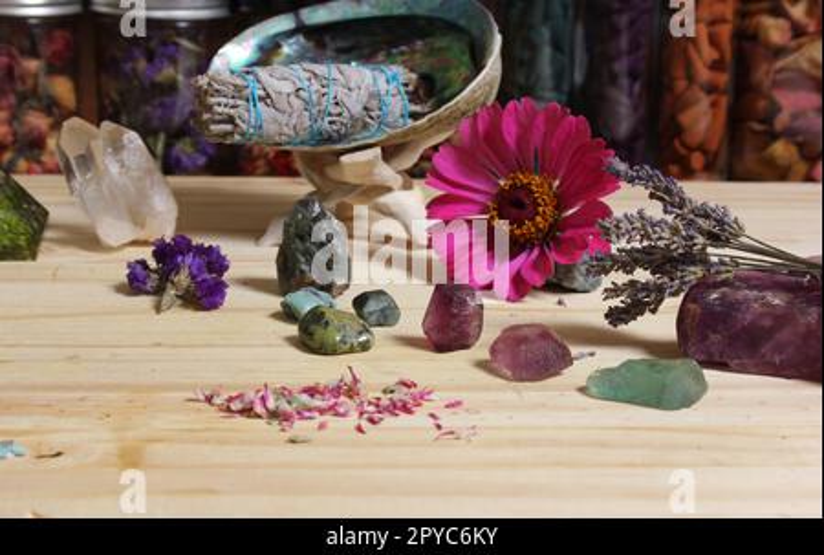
Q: What's the span of the raw amethyst crystal located at <530, 354> along its longest direction? Give it in centimeters. Tell me briefly.
A: Around 3.0 cm, longest side.
Q: open gripper how much for the raw amethyst crystal located at <530, 354>? Give it in centimeters. Answer in a sentence.
A: I'd estimate 2.0 cm.
Q: What gripper opening do I need for the string tied around sage bundle located at <308, 103>? Give it in centimeters. Tell me briefly.
A: Just about 3.5 cm.
Q: Which is the longer object end to end, the string tied around sage bundle located at <308, 103> or the green tumbled stone located at <650, 383>? Answer in a sentence.
A: I'd go with the string tied around sage bundle.
Q: To grasp the green tumbled stone located at <650, 383>, what opening width is needed? Give it in centimeters. Tell me briefly.
A: Maybe 1.7 cm.
Q: Which of the string tied around sage bundle located at <308, 103> and the green tumbled stone located at <650, 383> is at the greater distance from the camera? Answer in a sentence.
A: It would be the string tied around sage bundle.
Q: For this image, determine the depth of the raw amethyst crystal located at <530, 354>. Give it in centimeters. Tell me briefly.
A: Roughly 81.4 cm from the viewpoint.
